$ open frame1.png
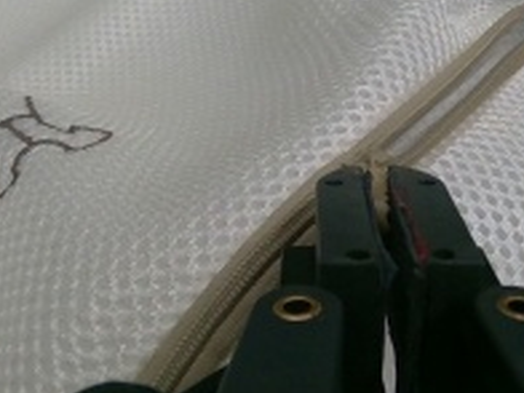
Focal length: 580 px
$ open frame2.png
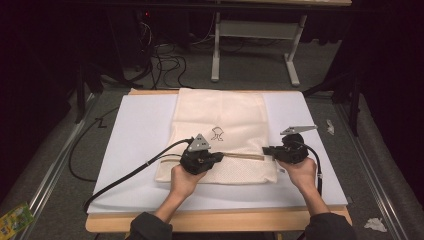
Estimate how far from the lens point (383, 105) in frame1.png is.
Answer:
15.2 cm.
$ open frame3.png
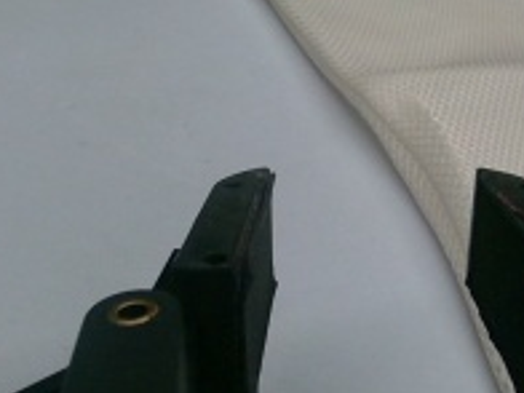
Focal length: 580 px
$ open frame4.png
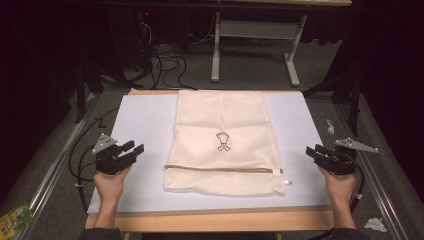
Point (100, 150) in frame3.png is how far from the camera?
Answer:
26.0 cm.
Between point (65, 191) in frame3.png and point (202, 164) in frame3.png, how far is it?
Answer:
5.7 cm.
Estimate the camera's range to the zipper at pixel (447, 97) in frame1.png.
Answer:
16.1 cm.
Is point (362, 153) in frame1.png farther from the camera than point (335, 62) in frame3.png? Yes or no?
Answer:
No.
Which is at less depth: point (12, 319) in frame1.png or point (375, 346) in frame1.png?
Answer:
Point (375, 346) in frame1.png.
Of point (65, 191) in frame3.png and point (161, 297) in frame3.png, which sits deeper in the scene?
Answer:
Point (65, 191) in frame3.png.
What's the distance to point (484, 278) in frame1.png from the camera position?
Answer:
7.3 cm.
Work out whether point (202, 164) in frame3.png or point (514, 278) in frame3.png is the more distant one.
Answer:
Point (202, 164) in frame3.png.
